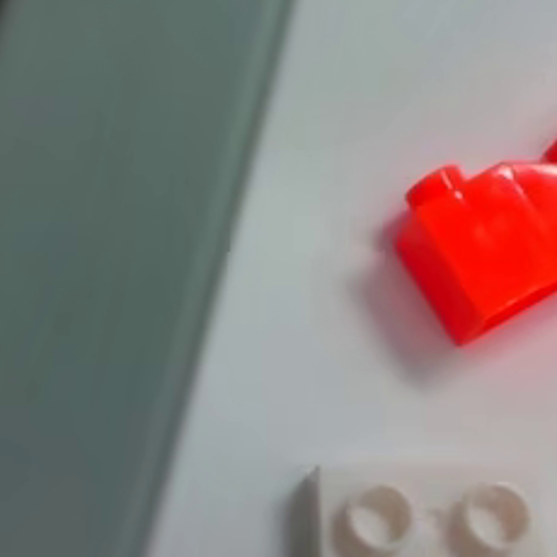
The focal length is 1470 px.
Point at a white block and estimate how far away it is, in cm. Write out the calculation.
Position in the image: (422, 533)
Endpoints: (313, 530), (541, 530)
Size in pixels = 541 - 313 = 228 px
Real size ≈ 3.1 cm
Distance from the camera = focal length * real size / size in pixels = 1470 * 3.1 / 228 = 20.0 cm
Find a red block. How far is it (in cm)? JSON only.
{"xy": [519, 238], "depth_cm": 21.2}
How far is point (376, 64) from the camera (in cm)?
23.5
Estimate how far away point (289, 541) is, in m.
0.208
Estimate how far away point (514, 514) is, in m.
0.202
